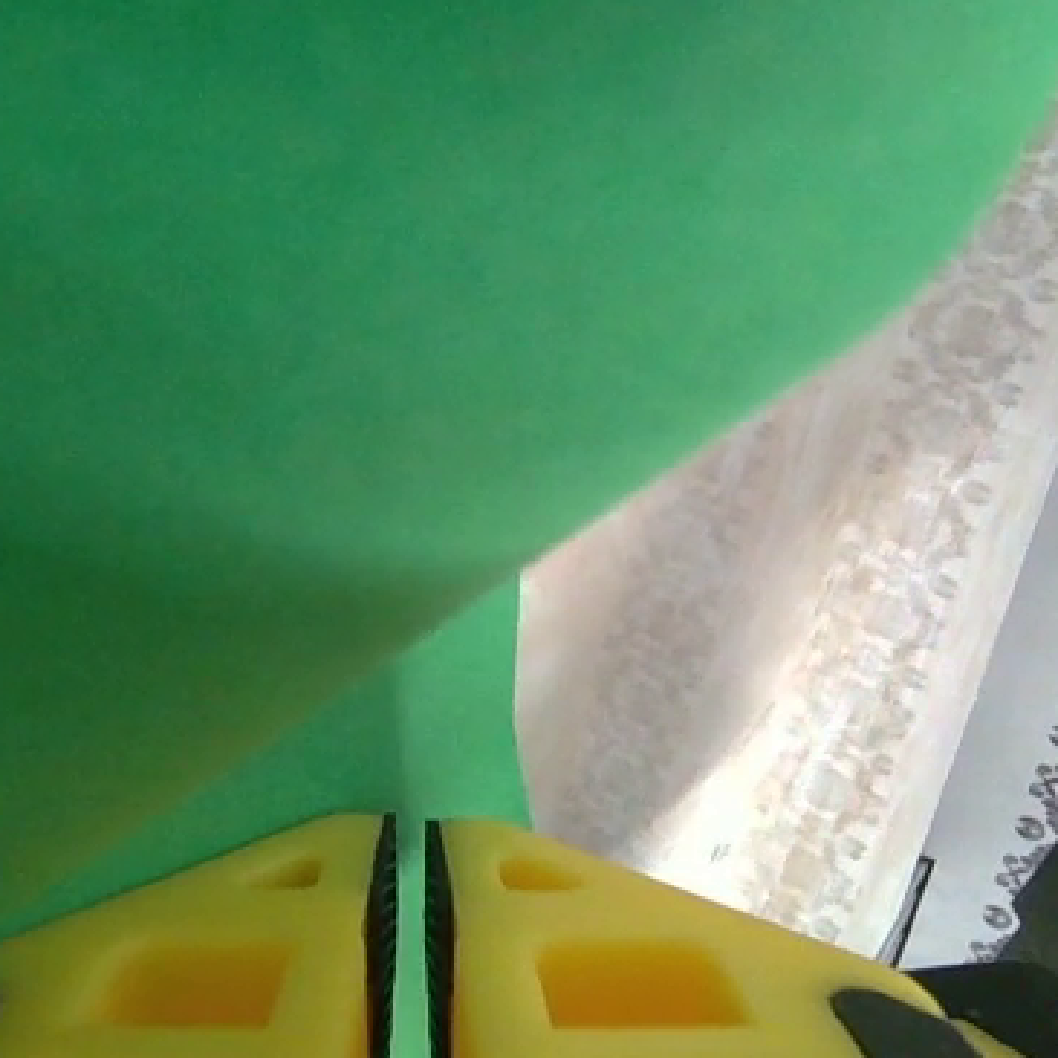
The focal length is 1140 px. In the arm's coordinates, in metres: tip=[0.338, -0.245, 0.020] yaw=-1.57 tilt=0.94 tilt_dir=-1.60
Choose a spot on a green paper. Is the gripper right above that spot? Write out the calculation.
Green paper: at (114, 221)
Going straight down, the gripper lands at: (362, 842)
Gap right in the image ≈ -0.018 m
Gap up in the image ≈ 0.058 m
Image right, in the arm's axes = (cos(yaw), sin(yaw)) = (cos(-1.57), sin(-1.57)) = (0.001, -1.000)
Image up, in the arm's axes = (-sin(yaw), cos(yaw)) = (1.000, 0.001)
Move = gap right × image right + gap up × image up = -0.018 × (0.001, -1.000) + 0.058 × (1.000, 0.001) = (0.058, 0.018) m
Goal = tip + move = (0.338, -0.245) + (0.058, 0.018) = (0.396, -0.227) m
Length of the move = √(0.058² + 0.018²) = 0.061 m
Lined up (within 0.02 m)? 0.061 ≥ 0.02, so no
